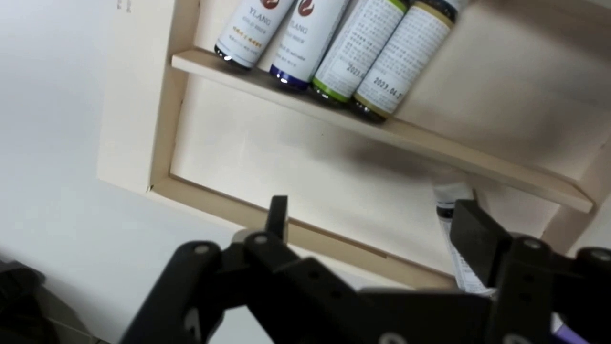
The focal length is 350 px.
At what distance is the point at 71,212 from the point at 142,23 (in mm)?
170

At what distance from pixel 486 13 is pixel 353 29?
73 mm

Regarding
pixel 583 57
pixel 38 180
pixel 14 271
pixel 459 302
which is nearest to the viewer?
pixel 459 302

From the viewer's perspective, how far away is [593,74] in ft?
0.62

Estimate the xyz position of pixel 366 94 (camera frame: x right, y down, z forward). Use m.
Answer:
(0.031, -0.043, 0.188)

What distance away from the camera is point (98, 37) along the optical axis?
0.22m

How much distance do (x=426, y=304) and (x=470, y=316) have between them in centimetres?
1.1

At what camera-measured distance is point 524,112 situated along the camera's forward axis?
0.20 meters

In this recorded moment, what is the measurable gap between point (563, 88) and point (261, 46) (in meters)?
0.17

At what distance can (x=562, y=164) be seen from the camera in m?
0.21

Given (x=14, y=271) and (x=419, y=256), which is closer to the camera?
(x=419, y=256)

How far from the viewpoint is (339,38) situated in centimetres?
18.2

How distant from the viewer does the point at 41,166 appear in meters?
0.26

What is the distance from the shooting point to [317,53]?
7.26 inches

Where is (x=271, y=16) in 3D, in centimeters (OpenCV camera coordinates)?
(-1.9, -8.1, 18.1)

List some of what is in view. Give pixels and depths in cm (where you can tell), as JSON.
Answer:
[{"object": "single white bottle", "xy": [465, 274]}, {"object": "light-wood box", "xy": [126, 96], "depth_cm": 20.4}]

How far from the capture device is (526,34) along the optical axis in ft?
0.61

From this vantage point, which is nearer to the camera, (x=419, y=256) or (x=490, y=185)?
(x=490, y=185)
